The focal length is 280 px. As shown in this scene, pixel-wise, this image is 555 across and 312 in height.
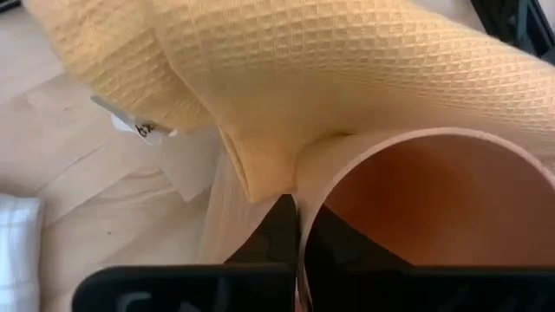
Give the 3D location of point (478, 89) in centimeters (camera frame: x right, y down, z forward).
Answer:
(7.3, -2.4, 10.0)

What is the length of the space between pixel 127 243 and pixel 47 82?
0.139 metres

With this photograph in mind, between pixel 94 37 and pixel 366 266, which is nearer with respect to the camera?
pixel 366 266

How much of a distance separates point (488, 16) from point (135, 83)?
415mm

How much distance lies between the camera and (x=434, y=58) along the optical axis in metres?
0.089

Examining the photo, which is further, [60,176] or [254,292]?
[60,176]

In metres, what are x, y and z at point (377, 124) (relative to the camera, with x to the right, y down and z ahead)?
(0.043, -0.014, 0.116)

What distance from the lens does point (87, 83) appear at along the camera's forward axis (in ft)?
0.305

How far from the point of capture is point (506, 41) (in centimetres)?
33.6

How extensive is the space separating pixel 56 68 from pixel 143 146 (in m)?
0.087

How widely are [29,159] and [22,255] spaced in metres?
0.069

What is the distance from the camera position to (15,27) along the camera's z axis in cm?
20.8

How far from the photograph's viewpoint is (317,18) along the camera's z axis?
0.252 feet

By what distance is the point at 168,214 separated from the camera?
0.773ft

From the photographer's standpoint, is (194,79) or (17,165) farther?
(17,165)

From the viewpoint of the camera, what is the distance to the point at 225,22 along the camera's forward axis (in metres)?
0.073

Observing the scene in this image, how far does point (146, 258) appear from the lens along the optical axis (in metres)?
0.229

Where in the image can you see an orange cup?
(408, 199)
